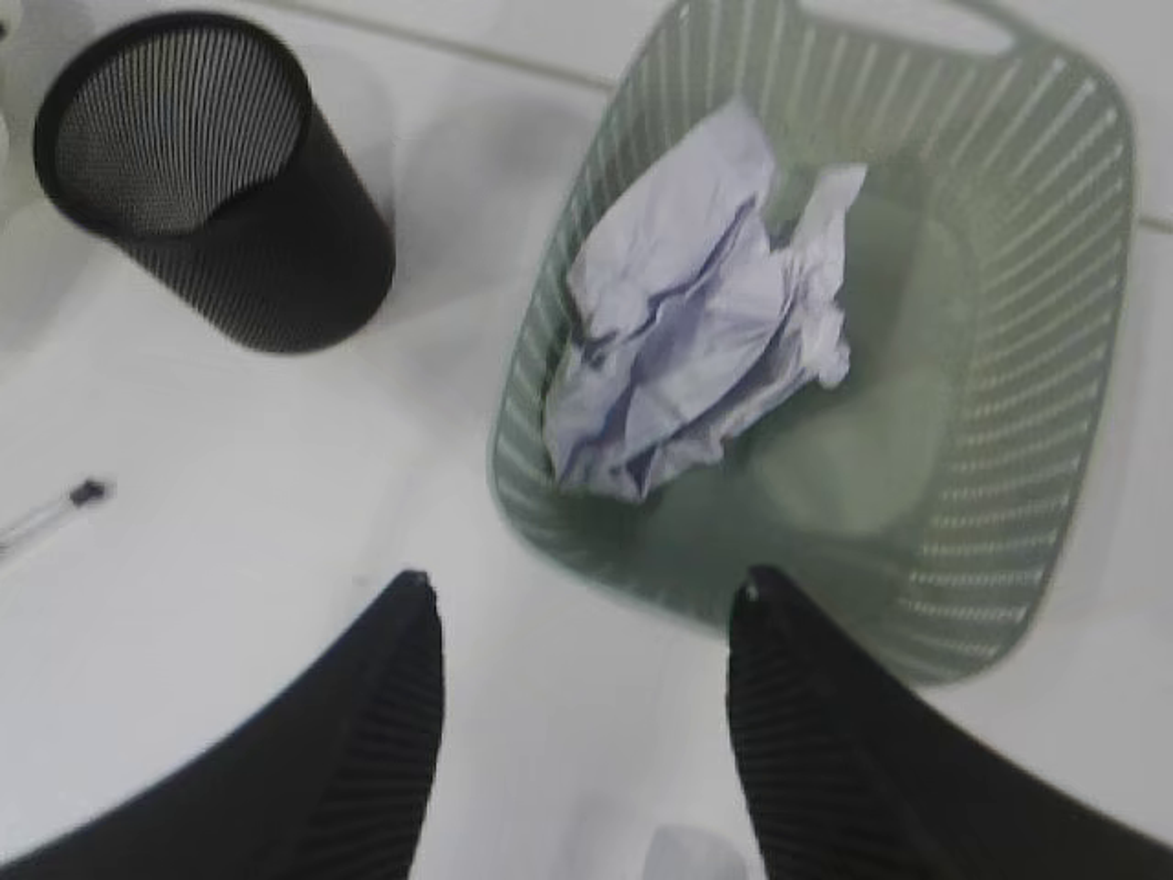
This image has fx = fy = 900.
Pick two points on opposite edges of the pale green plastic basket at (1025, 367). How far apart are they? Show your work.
Real span ≈ 16.1 cm
Opposite edges: (556, 229), (1106, 391)
Apparent span = √((1106 − 556)² + (391 − 229)²) = 573 px
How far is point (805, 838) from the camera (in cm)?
8.8
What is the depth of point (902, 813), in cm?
6.7
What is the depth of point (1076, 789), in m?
0.295
